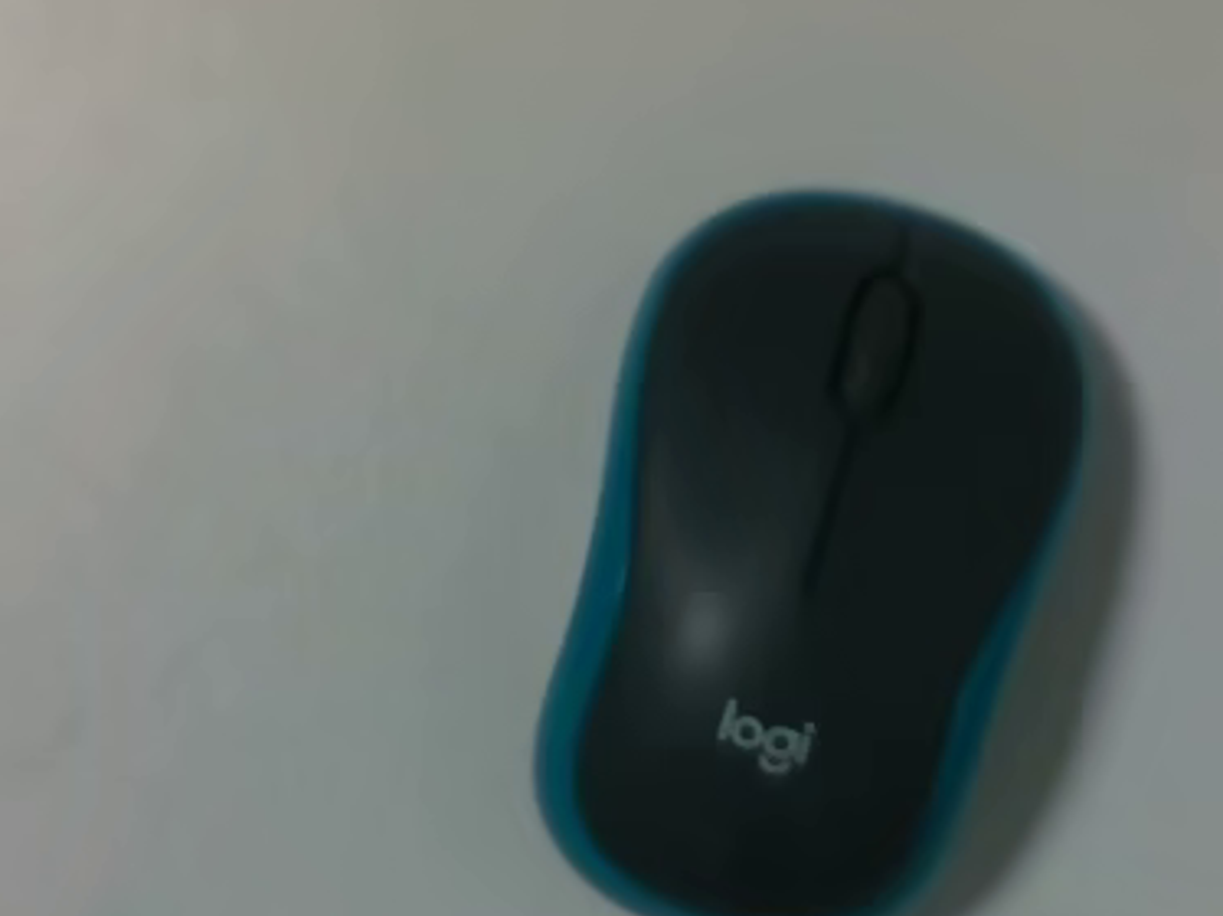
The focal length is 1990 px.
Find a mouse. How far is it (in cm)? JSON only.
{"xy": [848, 453], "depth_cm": 23.1}
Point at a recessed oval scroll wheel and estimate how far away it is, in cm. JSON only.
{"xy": [884, 309], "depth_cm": 23.7}
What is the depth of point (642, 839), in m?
0.238
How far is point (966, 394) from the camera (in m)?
0.236
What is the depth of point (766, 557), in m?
0.229
